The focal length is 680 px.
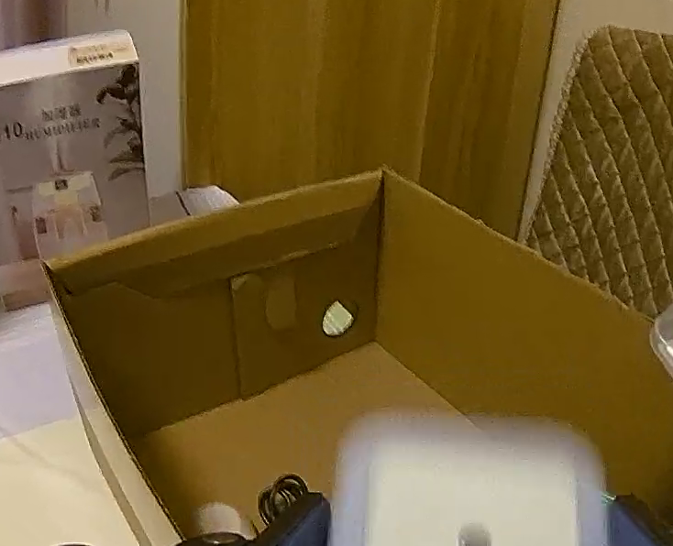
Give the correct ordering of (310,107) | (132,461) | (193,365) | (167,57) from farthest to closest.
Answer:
1. (310,107)
2. (167,57)
3. (193,365)
4. (132,461)

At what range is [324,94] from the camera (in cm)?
73.9

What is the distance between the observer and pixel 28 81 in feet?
1.445

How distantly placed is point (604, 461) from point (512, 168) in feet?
2.257

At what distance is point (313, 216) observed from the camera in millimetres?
397

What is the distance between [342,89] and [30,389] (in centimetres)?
47.1

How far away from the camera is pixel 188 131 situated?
68.0cm

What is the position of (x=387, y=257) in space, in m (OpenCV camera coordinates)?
(0.032, -0.010, 0.440)

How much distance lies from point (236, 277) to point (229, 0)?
36.9 centimetres

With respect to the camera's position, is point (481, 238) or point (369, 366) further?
point (369, 366)

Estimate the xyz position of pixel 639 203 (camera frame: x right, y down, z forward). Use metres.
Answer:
(0.342, -0.085, 0.728)

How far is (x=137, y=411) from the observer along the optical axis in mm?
389

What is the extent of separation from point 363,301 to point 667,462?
0.232 meters

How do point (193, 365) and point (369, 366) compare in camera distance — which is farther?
point (369, 366)

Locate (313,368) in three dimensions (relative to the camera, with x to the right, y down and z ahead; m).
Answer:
(-0.016, 0.063, 0.456)

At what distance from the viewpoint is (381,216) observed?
42.9 cm

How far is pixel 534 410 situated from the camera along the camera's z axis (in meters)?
0.358

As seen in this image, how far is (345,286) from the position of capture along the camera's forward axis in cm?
44.0

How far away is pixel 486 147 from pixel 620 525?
826 mm

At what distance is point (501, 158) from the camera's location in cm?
92.8

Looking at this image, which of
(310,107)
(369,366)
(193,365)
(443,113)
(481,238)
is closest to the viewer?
(481,238)

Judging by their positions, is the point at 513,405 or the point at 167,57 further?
the point at 167,57

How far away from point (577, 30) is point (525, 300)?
639 millimetres
